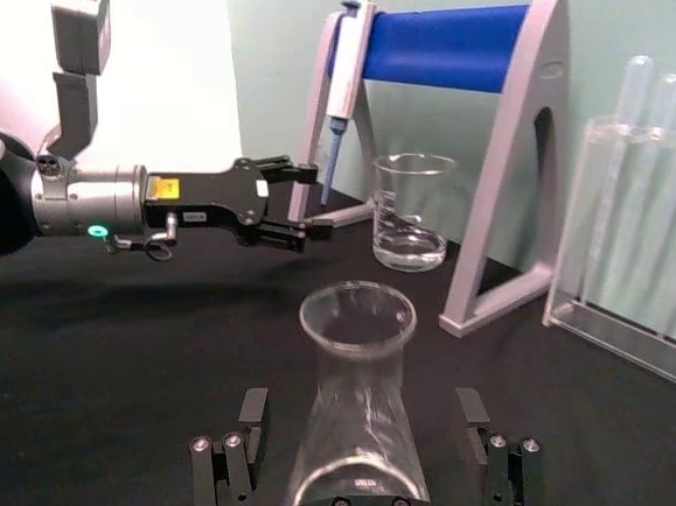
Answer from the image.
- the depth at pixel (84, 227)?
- About 34.6 cm from the camera.
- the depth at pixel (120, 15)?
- About 90.5 cm from the camera.
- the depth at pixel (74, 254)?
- About 56.7 cm from the camera.
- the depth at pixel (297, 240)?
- About 36.3 cm from the camera.
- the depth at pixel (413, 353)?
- About 38.9 cm from the camera.
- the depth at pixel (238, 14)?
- About 96.4 cm from the camera.
